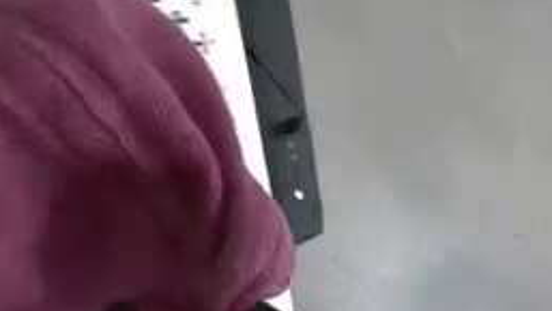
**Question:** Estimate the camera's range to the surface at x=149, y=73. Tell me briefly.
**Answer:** Maybe 0.107 m.

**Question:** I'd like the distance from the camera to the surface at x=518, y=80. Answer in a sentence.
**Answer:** The depth is 1.552 m.

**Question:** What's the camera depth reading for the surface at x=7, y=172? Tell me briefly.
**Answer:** Approximately 0.109 m.

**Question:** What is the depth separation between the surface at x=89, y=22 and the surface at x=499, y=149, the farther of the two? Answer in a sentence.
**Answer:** That's about 1.403 m.

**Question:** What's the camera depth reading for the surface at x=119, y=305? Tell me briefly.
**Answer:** Around 0.099 m.

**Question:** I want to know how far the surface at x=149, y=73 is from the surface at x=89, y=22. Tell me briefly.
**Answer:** 0.013 m or so.

